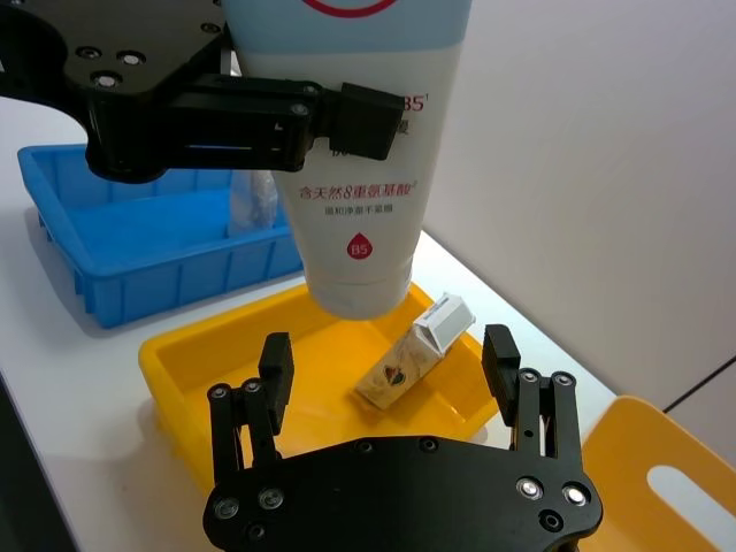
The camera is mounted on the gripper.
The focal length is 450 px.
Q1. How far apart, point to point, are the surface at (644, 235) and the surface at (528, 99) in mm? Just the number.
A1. 191

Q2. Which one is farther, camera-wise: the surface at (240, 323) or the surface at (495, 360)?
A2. surface at (240, 323)

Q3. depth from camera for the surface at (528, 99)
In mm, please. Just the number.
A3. 498

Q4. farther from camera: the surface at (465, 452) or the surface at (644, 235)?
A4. surface at (644, 235)

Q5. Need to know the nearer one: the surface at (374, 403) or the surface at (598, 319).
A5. surface at (374, 403)

